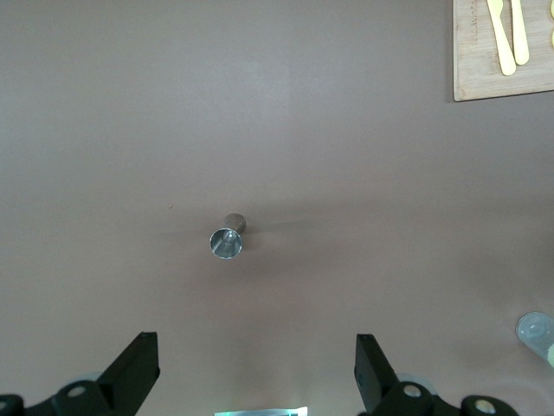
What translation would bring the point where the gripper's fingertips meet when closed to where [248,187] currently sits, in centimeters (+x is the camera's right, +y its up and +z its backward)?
(-4.5, 10.5, -43.1)

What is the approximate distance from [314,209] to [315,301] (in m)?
0.182

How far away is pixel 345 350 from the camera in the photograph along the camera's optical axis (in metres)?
0.677

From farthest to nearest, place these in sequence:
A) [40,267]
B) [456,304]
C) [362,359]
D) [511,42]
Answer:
[456,304], [40,267], [511,42], [362,359]

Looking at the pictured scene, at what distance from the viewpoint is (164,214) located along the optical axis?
0.602 meters

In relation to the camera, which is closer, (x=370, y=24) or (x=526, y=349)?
(x=370, y=24)

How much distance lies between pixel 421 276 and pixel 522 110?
341 millimetres

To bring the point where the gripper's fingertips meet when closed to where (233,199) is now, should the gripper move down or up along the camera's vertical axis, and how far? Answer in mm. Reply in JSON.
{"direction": "up", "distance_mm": 83}

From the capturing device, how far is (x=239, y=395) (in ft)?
2.276

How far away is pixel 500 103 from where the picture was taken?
1.885ft

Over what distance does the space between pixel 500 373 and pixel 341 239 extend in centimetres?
46.1

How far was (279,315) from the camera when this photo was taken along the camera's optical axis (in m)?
0.654

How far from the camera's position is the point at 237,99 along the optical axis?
1.839ft

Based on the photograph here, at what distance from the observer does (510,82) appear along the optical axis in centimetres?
54.9

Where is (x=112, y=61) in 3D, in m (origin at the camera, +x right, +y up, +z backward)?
(-0.272, 0.245, -0.541)

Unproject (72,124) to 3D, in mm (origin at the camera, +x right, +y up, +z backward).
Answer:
(-351, 147, -561)

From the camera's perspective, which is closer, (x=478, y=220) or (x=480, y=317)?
(x=478, y=220)

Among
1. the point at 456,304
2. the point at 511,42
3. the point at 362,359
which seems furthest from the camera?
the point at 456,304

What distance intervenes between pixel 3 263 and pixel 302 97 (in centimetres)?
62.0

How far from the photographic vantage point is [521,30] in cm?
52.6

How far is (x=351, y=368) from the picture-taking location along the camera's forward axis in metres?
0.687

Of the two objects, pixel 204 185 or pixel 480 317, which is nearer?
pixel 204 185

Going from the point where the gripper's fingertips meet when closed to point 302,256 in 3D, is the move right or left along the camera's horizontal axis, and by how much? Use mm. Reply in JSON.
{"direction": "right", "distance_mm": 53}

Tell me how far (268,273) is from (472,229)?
0.391 metres

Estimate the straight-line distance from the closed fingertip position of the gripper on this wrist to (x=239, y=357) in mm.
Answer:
563

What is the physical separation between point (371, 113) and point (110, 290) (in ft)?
1.896

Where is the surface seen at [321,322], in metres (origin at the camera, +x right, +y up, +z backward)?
(0.082, -0.219, -0.661)
